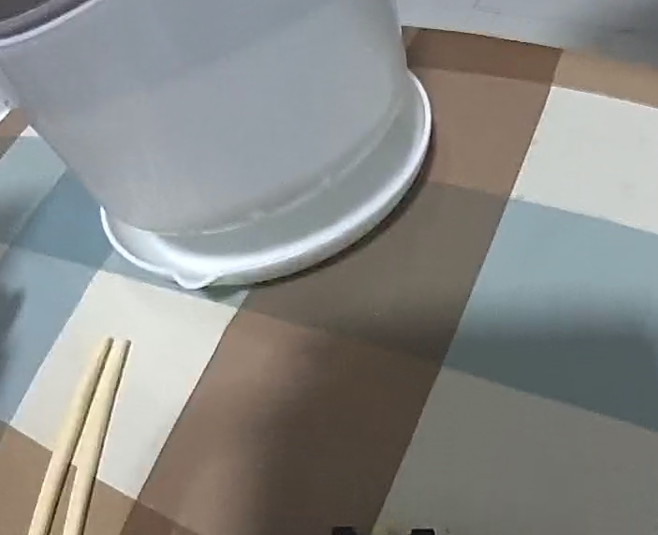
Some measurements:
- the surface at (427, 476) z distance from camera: 4.8 in
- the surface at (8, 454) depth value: 6.2 in
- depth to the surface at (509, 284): 5.8 in
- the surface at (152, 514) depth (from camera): 5.2 in
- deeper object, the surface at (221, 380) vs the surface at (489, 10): the surface at (489, 10)
